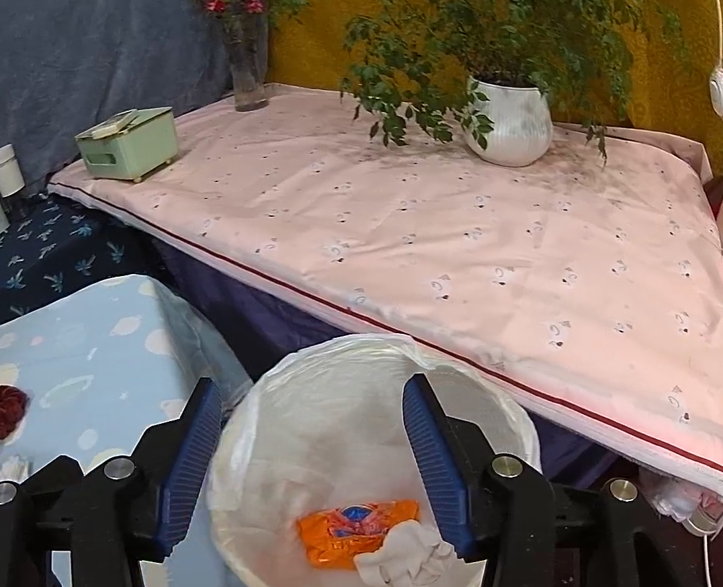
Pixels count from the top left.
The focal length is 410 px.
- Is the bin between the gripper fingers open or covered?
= Open at the top
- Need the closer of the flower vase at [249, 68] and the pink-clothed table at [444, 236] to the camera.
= pink-clothed table
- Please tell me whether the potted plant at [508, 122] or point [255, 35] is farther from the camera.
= point [255, 35]
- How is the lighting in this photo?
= Fairly bright and even
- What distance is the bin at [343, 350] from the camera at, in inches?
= 14.5
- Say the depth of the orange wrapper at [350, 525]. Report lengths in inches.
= 17.5
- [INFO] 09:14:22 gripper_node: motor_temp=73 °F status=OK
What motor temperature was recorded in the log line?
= The log line recorded a motor temperature of 73 °F.
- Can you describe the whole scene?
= Two black gripper fingers with blue ridged pads are held over a lined bin that has an orange wrapper and a crumpled white tissue in it. Behind it is a broad surface covered in a pink patterned cloth, with a leafy plant in a white pot, a tall vase and a small green box on it. A light blue patterned cloth covers another surface on the left, and grey-blue and mustard-yellow fabric hangs at the back.
